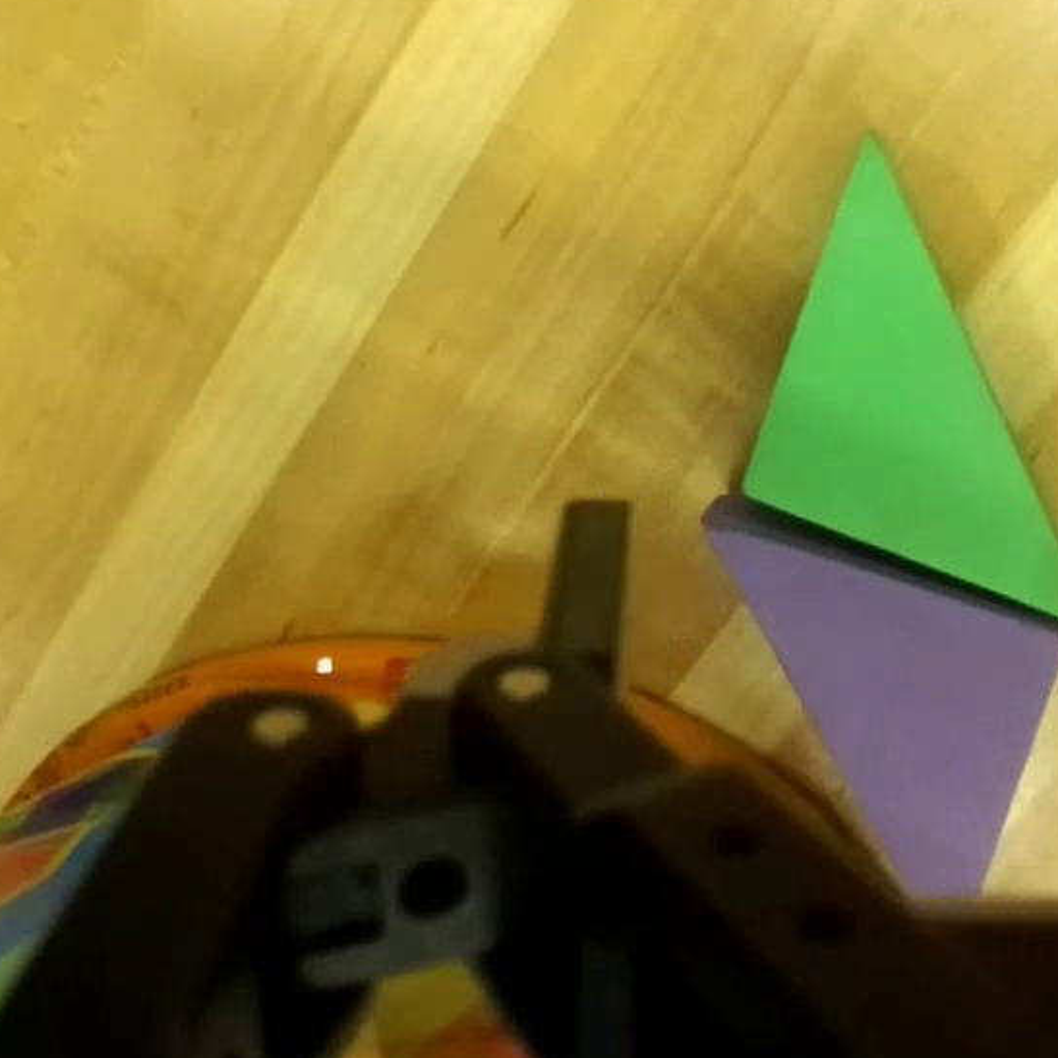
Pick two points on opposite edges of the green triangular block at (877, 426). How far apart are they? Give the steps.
Real size ≈ 5.2 cm
Edges: (744, 486), (982, 379)
Size in pixels = √((982 - 744)² + (486 - 379)²) = 261 px
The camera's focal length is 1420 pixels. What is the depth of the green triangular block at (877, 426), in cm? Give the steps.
Depth = focal length × real size / size in pixels = 1420 × 5.2 / 261 = 28.3 cm
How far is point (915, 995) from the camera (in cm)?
7.7
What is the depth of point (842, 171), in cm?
30.2
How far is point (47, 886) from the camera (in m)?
0.242
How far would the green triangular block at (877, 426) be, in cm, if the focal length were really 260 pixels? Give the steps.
Depth = focal length × real size / size in pixels = 260 × 5.2 / 261 = 5.2 cm
